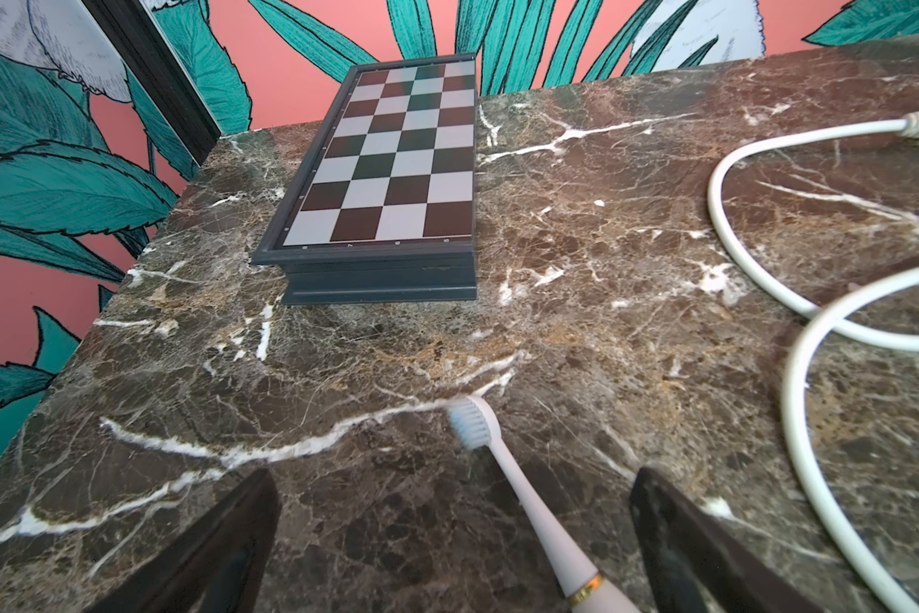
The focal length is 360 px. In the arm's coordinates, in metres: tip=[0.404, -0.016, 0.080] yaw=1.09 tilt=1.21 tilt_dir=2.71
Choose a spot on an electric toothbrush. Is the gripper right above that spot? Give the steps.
Electric toothbrush: pixel (526, 505)
Going straight down, the gripper lands at: (474, 535)
Offset right in the image ≈ 0.020 m
Offset up in the image ≈ 0.006 m
Image right, in the arm's axes = (cos(yaw), sin(yaw)) = (cos(1.09), sin(1.09)) = (0.462, 0.887)
Image up, in the arm's axes = (-sin(yaw), cos(yaw)) = (-0.887, 0.462)
Move = offset right * image right + offset up * image up = 0.020 * (0.462, 0.887) + 0.006 * (-0.887, 0.462) = (0.004, 0.021) m
Goal = tip + move = (0.404, -0.016) + (0.004, 0.021) = (0.408, 0.005) m
Distance to move = sqrt(0.004^2 + 0.021^2) = 0.021 m
Lined up (within 0.02 m)? 0.021 >= 0.02, so no
